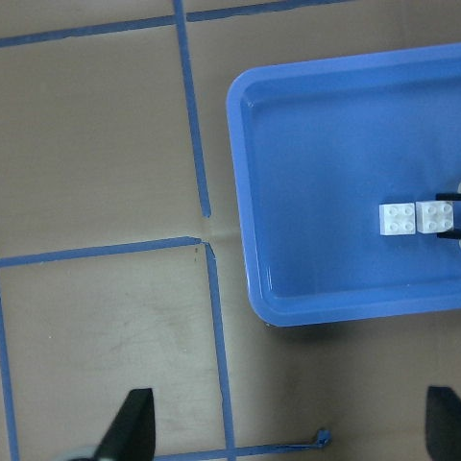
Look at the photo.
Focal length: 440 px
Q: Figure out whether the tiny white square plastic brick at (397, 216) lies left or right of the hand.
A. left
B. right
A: B.
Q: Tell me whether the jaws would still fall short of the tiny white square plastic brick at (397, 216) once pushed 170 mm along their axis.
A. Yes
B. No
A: A.
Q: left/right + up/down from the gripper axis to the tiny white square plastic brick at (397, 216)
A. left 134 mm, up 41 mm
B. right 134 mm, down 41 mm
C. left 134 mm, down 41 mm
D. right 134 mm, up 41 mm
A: D.
